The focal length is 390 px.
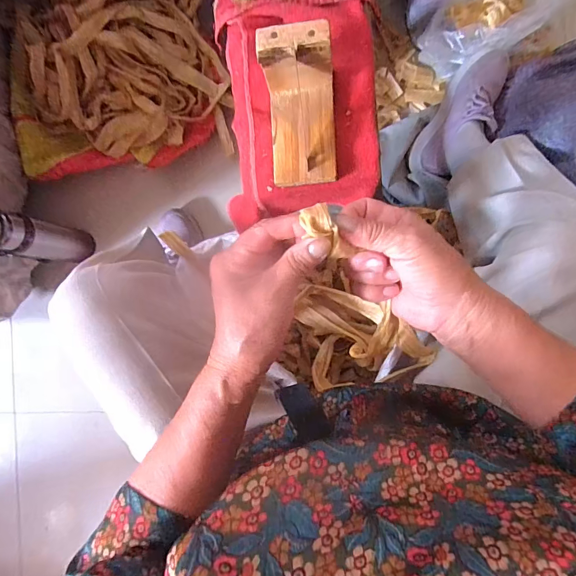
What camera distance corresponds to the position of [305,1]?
389 millimetres

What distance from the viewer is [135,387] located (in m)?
0.37

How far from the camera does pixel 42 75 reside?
29.81 inches

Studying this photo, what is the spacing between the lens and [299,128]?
0.38m

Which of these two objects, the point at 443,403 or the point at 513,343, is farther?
the point at 443,403

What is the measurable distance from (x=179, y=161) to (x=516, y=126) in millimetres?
660

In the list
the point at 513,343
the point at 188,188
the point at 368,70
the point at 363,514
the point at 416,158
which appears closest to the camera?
the point at 363,514

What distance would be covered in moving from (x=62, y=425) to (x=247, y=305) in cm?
96.7

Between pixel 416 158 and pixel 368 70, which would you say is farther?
pixel 416 158

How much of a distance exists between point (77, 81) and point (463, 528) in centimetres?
90.6

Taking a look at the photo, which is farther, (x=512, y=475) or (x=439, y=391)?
(x=439, y=391)

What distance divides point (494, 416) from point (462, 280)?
0.633 feet

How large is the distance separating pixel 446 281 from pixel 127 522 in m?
0.28

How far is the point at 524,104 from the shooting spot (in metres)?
0.64

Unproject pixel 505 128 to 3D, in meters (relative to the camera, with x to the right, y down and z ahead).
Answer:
(0.366, -0.268, 0.647)

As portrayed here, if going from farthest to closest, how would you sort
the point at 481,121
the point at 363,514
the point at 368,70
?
the point at 481,121 > the point at 368,70 > the point at 363,514

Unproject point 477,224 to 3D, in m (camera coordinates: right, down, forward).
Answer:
(0.270, -0.089, 0.544)

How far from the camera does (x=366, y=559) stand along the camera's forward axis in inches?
7.56

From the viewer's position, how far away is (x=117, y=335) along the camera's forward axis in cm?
37.0

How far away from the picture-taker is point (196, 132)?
83.2 cm

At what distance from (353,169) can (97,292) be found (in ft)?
0.89

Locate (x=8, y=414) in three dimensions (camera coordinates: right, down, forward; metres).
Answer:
(-0.613, 0.280, 0.870)

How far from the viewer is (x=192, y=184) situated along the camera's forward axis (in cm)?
88.9
